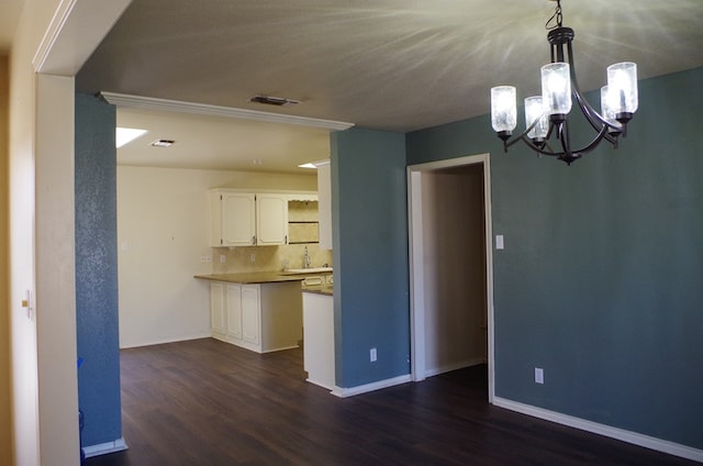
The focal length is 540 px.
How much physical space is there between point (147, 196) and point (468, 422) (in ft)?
17.3

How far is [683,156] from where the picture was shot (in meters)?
3.39

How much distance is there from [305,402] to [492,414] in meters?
1.55

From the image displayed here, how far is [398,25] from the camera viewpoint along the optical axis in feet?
8.46

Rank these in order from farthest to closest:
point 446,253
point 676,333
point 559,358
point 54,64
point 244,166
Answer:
point 244,166 > point 446,253 > point 559,358 > point 676,333 > point 54,64

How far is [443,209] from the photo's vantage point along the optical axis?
18.4 ft

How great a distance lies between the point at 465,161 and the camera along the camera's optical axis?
4766 millimetres

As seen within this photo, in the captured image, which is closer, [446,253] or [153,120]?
[153,120]

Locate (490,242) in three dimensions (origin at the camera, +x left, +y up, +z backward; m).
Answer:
(-1.16, -0.08, -4.55)

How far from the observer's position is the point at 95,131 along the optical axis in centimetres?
366

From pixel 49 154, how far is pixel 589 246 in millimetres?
3380

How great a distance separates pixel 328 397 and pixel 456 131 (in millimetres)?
2614

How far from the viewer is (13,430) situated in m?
3.18

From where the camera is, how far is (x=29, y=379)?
253 centimetres

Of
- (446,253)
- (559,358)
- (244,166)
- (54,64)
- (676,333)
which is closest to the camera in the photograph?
(54,64)

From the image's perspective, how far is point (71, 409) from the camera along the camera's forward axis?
2.34 meters

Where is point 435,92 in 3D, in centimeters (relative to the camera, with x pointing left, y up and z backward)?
(-59, 98, -381)

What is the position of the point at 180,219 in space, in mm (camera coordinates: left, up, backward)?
(2405, 193, -7656)

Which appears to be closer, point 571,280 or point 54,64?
point 54,64

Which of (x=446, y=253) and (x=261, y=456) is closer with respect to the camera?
(x=261, y=456)

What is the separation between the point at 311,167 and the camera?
7.99 meters

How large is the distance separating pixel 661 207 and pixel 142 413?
416 centimetres

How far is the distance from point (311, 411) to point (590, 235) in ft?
8.34
